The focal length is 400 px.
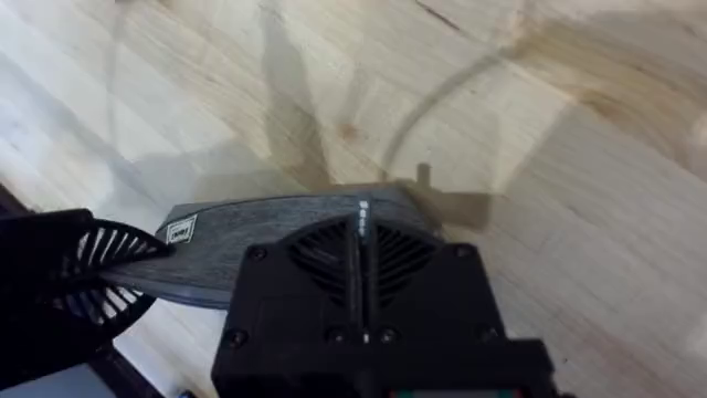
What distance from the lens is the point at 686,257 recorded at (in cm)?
19.8

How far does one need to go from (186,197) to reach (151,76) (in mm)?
97

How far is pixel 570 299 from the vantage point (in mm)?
226

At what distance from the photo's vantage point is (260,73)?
27.2 cm

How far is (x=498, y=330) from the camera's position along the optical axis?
0.380ft

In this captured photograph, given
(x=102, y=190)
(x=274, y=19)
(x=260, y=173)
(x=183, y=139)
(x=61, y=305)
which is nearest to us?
(x=61, y=305)

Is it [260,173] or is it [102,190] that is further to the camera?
[102,190]

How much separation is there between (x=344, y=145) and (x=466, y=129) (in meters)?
0.078

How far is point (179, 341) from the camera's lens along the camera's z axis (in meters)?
0.387

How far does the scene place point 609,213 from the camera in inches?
8.16

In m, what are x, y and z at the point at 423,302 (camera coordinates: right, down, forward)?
(0.020, 0.033, 0.124)

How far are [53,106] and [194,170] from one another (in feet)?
0.567

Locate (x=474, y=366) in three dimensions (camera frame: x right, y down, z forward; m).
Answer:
(0.029, 0.042, 0.099)

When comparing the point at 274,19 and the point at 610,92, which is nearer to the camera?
the point at 610,92

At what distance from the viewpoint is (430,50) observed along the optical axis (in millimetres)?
223

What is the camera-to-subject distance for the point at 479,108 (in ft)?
0.722

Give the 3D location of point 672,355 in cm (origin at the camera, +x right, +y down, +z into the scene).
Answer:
(16.5, 8.5, 21.2)

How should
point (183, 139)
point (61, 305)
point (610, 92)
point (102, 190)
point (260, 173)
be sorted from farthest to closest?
point (102, 190)
point (183, 139)
point (260, 173)
point (61, 305)
point (610, 92)

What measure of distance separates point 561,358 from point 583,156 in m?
0.120

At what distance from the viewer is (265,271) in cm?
13.9

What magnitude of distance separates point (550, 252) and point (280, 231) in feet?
0.499

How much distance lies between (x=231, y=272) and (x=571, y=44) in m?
0.208

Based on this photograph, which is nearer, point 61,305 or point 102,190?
point 61,305
